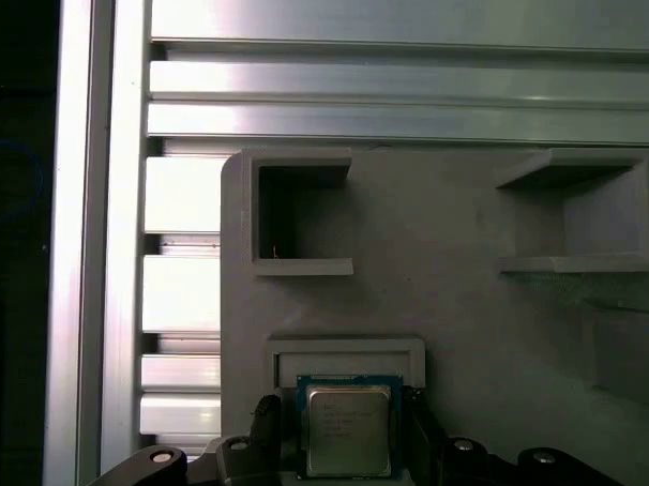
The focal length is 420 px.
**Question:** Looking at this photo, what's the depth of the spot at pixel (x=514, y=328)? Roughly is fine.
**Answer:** 0.17 m.

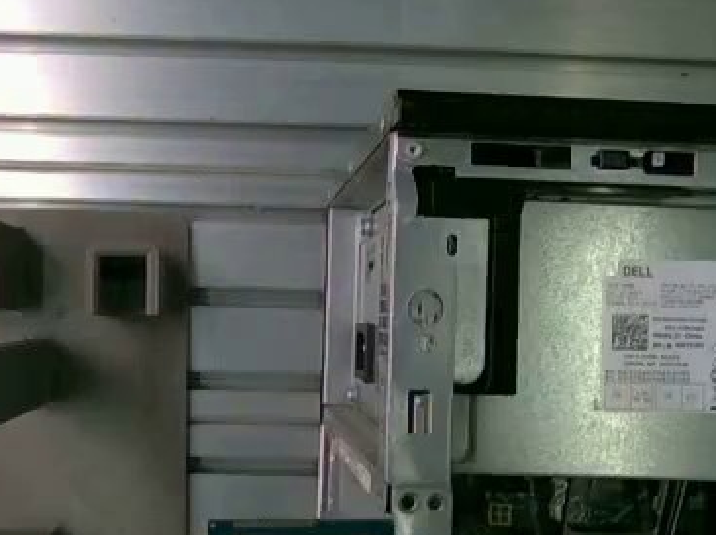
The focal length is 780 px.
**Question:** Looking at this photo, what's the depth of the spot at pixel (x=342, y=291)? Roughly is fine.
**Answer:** 0.36 m.

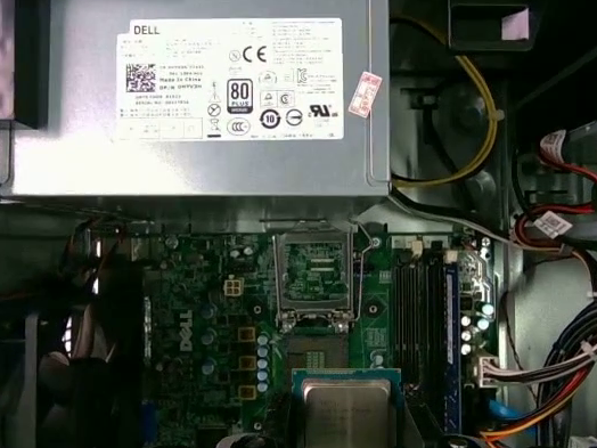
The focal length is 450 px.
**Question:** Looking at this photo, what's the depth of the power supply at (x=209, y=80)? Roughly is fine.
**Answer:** 0.16 m.

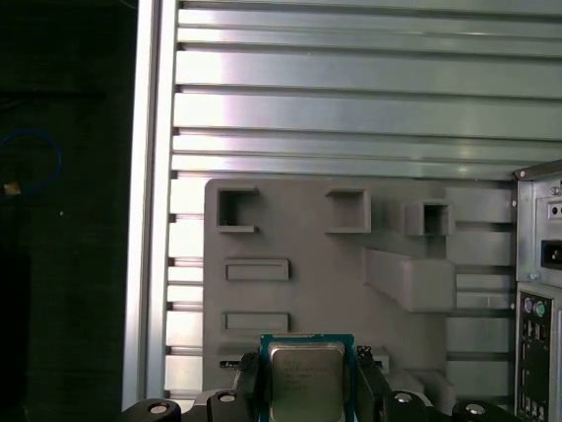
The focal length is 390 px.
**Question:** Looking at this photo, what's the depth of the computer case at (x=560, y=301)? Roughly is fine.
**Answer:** 0.29 m.

